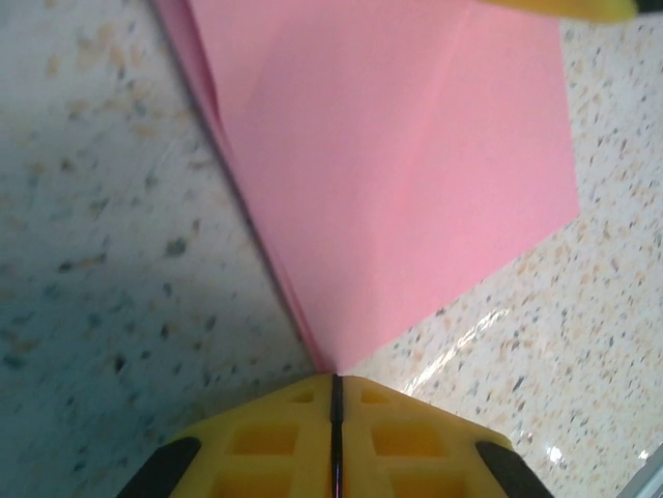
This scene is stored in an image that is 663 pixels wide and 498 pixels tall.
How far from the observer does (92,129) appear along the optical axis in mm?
64

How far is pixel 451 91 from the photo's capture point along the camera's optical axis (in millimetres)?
93

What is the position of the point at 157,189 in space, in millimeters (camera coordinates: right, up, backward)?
(-30, 10, -70)

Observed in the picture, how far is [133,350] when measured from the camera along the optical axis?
0.239 feet

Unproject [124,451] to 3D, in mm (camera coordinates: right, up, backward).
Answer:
(-39, -39, -76)

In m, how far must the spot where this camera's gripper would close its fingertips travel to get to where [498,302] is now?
0.055

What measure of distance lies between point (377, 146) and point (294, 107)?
20 millimetres

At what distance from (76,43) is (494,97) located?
8.8 centimetres

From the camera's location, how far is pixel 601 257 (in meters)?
0.133

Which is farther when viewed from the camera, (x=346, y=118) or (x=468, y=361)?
(x=468, y=361)

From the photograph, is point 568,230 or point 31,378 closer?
point 31,378

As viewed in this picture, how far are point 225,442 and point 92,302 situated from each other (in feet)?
0.107

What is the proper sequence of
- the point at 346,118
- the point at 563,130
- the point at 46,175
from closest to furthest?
the point at 46,175 → the point at 346,118 → the point at 563,130

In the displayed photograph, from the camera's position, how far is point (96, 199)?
0.066m

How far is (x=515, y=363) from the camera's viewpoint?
124 mm

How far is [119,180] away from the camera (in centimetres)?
6.7

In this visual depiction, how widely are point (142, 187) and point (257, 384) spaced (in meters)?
0.046

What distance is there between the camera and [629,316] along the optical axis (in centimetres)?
14.9

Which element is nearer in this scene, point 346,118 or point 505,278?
point 346,118

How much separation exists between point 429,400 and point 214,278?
0.227 ft

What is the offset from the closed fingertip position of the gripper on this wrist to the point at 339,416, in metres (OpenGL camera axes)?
(0.000, 0.004, 0.021)

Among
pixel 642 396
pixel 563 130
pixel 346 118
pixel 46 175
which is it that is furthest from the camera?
pixel 642 396

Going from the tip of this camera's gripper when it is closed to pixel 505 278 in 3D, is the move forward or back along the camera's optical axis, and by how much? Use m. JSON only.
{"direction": "forward", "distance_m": 0.021}

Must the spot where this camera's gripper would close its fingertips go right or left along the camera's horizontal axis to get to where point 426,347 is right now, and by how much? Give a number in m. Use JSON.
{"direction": "right", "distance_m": 0.024}

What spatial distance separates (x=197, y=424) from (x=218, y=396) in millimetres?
15

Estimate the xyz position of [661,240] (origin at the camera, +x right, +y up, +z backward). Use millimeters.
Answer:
(123, 3, -149)

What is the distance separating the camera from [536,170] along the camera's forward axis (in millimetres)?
111
